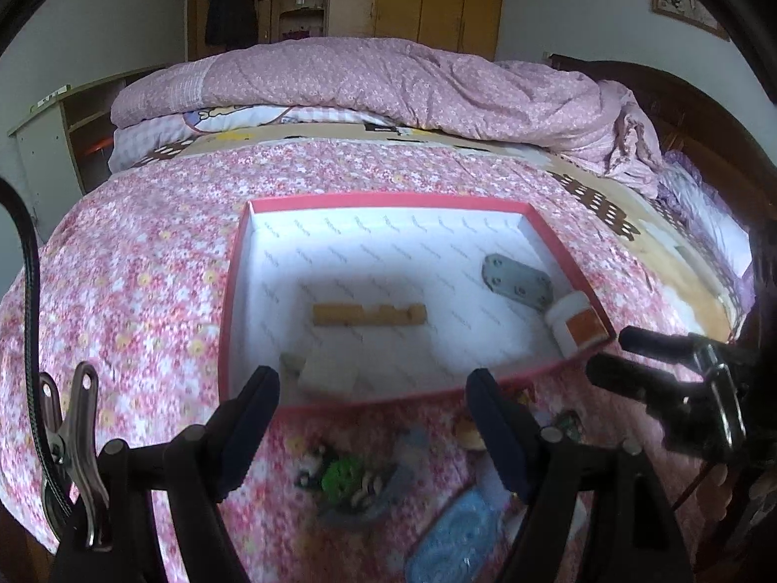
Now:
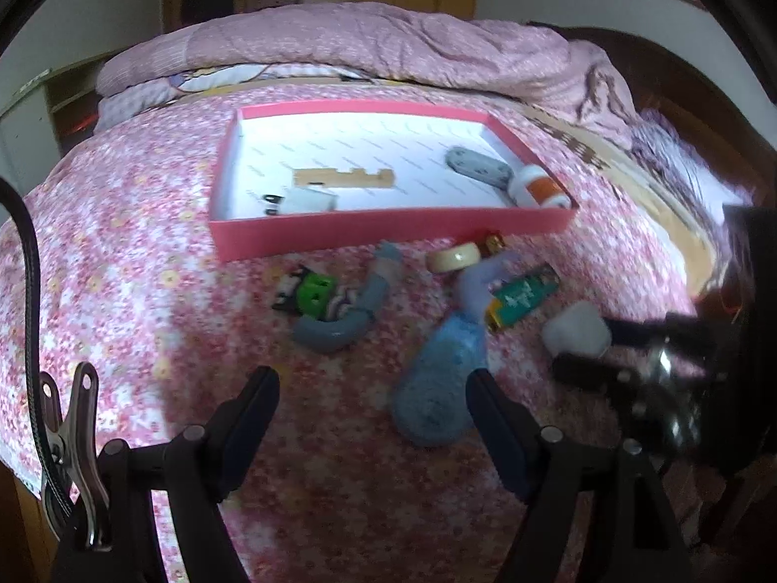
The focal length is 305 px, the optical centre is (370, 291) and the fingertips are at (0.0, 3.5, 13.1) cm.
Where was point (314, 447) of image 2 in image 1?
out of view
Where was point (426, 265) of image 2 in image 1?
[452, 430]
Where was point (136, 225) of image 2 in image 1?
[143, 344]
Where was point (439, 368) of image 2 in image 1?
[452, 543]
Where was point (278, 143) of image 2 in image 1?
[295, 249]
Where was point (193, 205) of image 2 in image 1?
[202, 333]
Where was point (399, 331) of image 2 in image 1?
[418, 506]
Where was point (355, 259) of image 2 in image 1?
[381, 428]
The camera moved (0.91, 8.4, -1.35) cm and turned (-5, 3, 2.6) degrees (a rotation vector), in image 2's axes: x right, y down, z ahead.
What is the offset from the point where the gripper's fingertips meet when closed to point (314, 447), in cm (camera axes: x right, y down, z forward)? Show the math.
Same point in image 1: out of view, so can't triangulate
Estimated depth ≈ 12.3 cm
Right of the camera ≈ -2.5 cm
Down from the camera ≈ 7.1 cm
Offset = (right, down, depth) - fingertips = (-2.5, 7.1, 12.3) - (0.0, 3.5, 13.1) = (-2.5, 3.6, -0.8) cm
Between the fingers? no
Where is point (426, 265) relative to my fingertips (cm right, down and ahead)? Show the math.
Same point in image 1: (452, 430)
Lens distortion: too large to triangulate
Estimated depth ≈ 19.0 cm
Right of the camera = (x - centre x) * depth / focal length = (426 - 370) * 19.0 / 305 = 3.5 cm
Down from the camera = (y - centre y) * depth / focal length = (265 - 291) * 19.0 / 305 = -1.6 cm
Offset = (right, down, depth) - fingertips = (3.5, -1.6, 19.0) - (0.0, 3.5, 13.1) = (3.5, -5.1, 5.9) cm
Between the fingers? no
